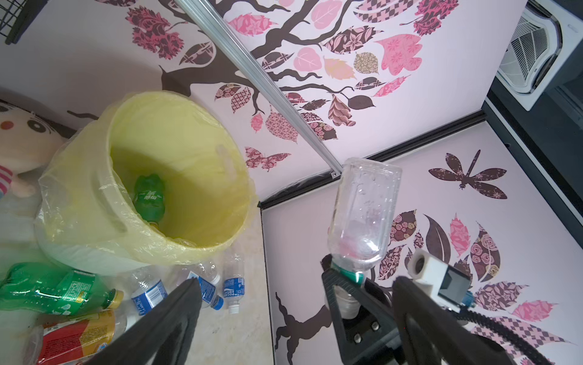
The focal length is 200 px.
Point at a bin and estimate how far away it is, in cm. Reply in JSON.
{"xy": [79, 202], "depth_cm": 22.7}
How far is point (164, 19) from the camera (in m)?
0.347
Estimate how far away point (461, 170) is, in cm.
69.7
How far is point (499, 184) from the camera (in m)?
0.638
